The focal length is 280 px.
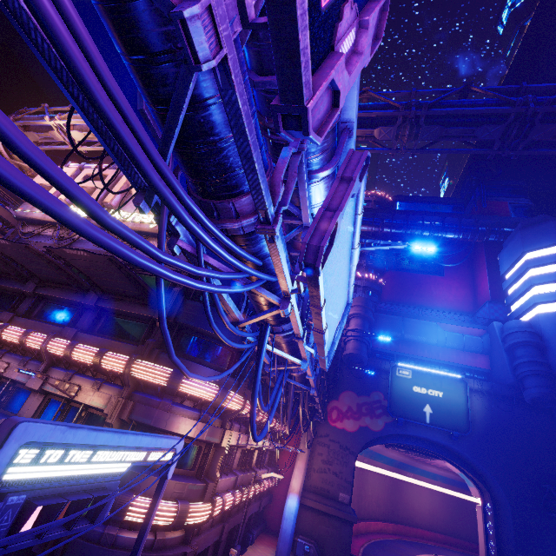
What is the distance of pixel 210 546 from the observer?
15.9 meters

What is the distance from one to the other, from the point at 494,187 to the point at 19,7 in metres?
66.0

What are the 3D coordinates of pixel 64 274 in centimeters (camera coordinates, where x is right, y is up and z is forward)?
(-1197, 22, 1560)

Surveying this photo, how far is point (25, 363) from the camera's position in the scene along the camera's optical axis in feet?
47.8

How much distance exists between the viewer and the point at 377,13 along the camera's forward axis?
11.7ft

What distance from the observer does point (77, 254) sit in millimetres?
12562

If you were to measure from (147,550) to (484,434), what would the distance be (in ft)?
100

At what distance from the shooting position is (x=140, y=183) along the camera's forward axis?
4.32 meters

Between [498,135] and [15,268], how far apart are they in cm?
2718

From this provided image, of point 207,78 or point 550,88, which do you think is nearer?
point 207,78

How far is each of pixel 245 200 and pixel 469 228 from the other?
52.3 metres

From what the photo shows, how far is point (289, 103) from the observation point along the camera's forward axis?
2535 mm

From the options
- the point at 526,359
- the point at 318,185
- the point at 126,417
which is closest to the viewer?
the point at 318,185

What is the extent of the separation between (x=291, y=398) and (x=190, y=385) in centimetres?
513

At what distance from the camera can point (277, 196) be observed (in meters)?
4.52

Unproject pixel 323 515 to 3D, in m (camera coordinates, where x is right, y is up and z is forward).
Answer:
(4.21, -21.94, 25.67)

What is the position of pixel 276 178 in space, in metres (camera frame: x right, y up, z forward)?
(-0.02, 1.62, 4.52)

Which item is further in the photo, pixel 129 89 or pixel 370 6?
pixel 129 89

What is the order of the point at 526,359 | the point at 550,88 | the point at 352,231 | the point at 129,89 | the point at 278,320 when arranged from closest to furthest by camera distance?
the point at 129,89 < the point at 352,231 < the point at 278,320 < the point at 550,88 < the point at 526,359

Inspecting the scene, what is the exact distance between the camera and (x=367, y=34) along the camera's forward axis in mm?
3469

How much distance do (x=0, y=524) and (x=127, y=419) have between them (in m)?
9.27

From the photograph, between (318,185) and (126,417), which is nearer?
(318,185)

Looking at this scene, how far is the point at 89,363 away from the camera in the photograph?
1338cm
